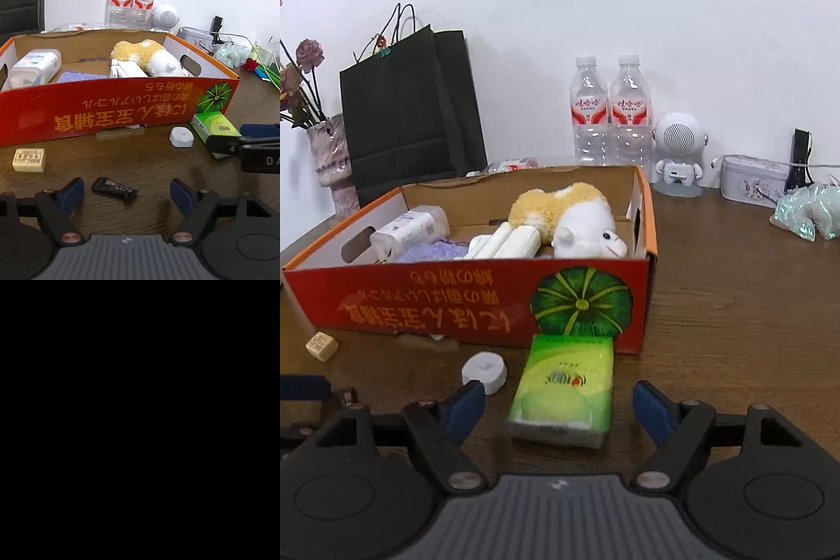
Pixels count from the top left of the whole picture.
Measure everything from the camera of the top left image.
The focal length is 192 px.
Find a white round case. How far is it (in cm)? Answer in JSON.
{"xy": [181, 136], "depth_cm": 21.4}
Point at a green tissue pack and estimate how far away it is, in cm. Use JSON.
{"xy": [214, 125], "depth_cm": 22.0}
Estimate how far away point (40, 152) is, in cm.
17.0
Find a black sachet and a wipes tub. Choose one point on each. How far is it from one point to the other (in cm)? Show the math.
Black sachet: at (115, 188), depth ≈ 16.2 cm
Wipes tub: at (37, 68), depth ≈ 24.1 cm
Gap across the image ≈ 18.5 cm
Depth gap = 24.1 - 16.2 = 7.9 cm
Total distance = √(gap across the image² + depth gap²) = √(18.5² + 7.9²) = 20.1 cm
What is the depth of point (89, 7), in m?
0.449
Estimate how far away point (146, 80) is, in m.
0.179
